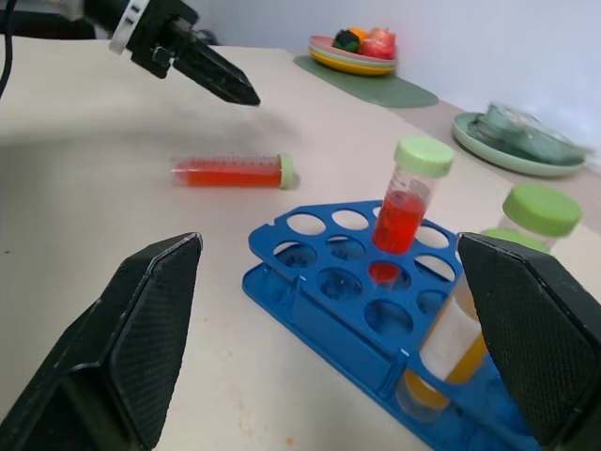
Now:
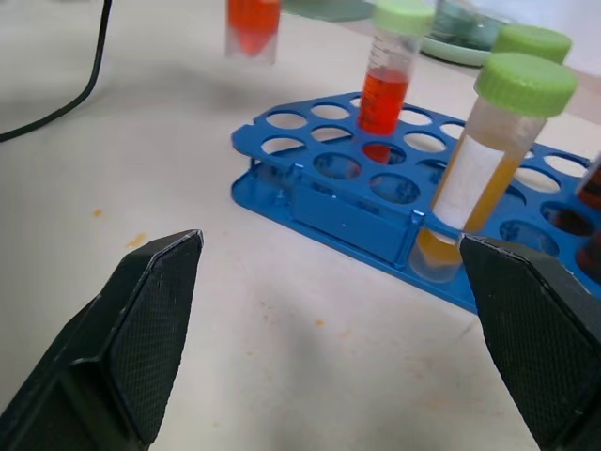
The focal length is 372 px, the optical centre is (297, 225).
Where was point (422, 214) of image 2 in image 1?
[407, 355]
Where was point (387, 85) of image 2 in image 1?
[402, 212]
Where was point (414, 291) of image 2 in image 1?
[394, 425]
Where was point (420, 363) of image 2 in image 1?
out of view
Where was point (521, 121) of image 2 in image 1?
hidden
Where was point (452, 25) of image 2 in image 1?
[499, 132]
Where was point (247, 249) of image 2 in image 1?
[242, 344]
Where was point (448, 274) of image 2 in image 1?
[431, 415]
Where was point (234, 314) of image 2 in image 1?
[211, 413]
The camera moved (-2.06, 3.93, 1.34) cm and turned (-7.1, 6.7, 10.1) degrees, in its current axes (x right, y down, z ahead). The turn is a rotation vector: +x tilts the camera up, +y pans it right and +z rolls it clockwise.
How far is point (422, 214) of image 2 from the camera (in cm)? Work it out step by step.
In image 1: (407, 355)
Lens distortion: small
Without the rotation = (407, 355) rotated by (7.1, -6.7, -10.1) degrees = (374, 286)
Disparity in y = 286 - 214 = 72 px
Pixels from centre = 286 - 225 = 61 px
Depth = (focal length * move down - pixels from centre * move ahead) / disparity = (372 * 3.93 - 61 * 1.34) / 72 = (1461.96 - 81.74) / 72 = 1380.22 / 72 = 19.2 cm
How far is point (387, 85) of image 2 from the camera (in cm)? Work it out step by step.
In image 1: (402, 212)
Lens distortion: small
Without the rotation = (402, 212) rotated by (7.1, -6.7, -10.1) degrees = (350, 152)
Disparity in y = 152 - 85 = 67 px
Pixels from centre = 152 - 225 = -73 px
Depth = (focal length * move down - pixels from centre * move ahead) / disparity = (372 * 3.93 - (-73) * 1.34) / 67 = (1461.96 - (-97.82)) / 67 = 1559.78 / 67 = 23.3 cm
